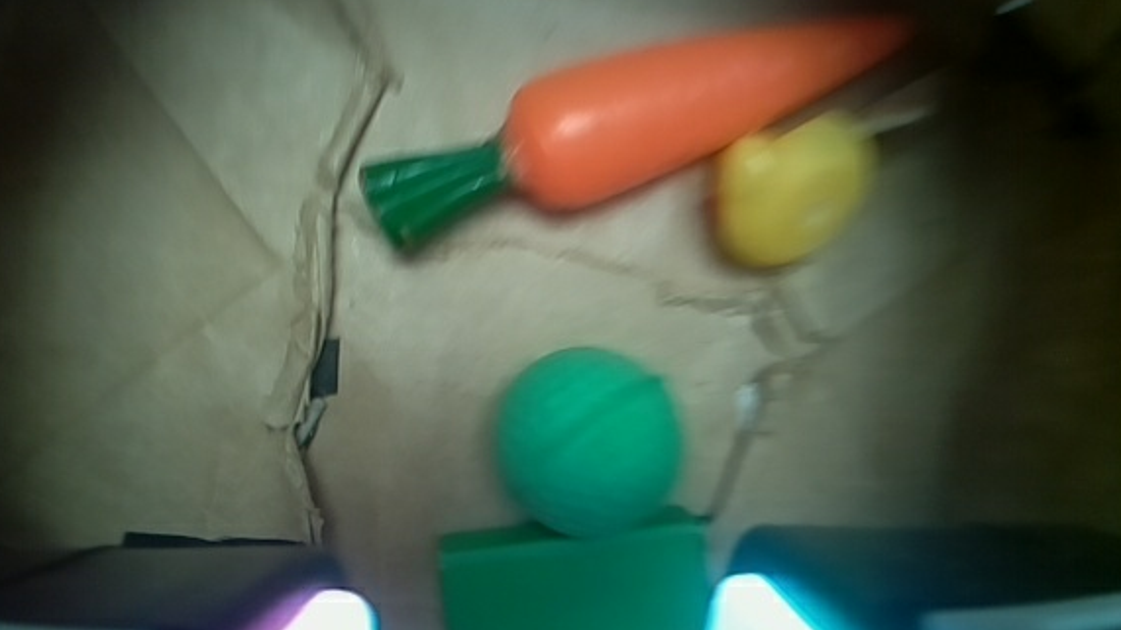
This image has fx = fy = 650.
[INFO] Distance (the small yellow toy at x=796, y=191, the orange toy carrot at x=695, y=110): 0.03 m
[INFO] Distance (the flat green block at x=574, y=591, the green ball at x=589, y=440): 0.04 m
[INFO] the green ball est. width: 0.04 m
